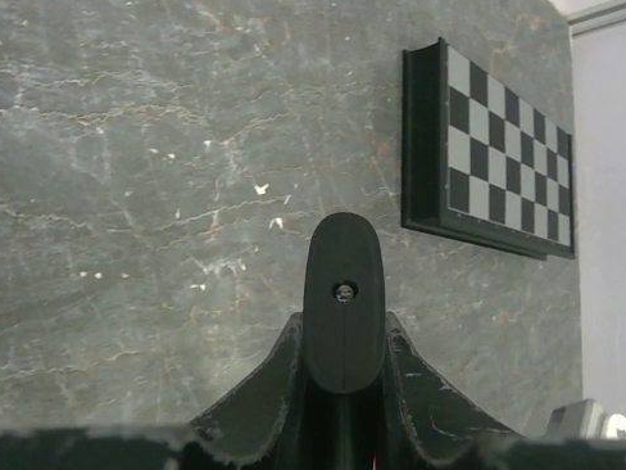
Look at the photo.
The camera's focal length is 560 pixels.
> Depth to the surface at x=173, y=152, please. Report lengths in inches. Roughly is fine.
12 in
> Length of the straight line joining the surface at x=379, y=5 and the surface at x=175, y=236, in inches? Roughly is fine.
11 in
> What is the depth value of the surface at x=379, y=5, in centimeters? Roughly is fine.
47 cm
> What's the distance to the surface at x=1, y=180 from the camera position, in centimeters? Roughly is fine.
25 cm
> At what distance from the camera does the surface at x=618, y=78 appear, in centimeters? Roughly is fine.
81 cm
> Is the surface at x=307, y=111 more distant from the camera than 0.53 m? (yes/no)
no
